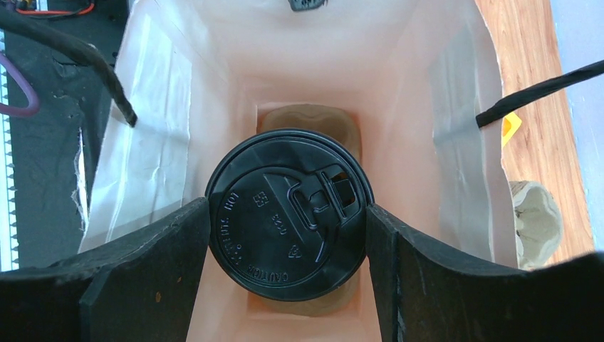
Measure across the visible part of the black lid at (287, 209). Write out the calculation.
True size ≈ 8.2 cm
Edge pixels: (274, 298), (300, 129)
Size in the image = √((300 - 274)² + (298 - 129)²) = 171 px
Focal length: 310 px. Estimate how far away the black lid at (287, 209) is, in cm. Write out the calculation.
Distance = focal length × true size / size in the image = 310 × 8.2 / 171 = 14.9 cm
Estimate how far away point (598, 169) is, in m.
0.558
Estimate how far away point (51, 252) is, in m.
0.284
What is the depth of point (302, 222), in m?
0.143
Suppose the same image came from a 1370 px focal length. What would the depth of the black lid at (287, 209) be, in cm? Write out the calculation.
Distance = focal length × true size / size in the image = 1370 × 8.2 / 171 = 65.7 cm
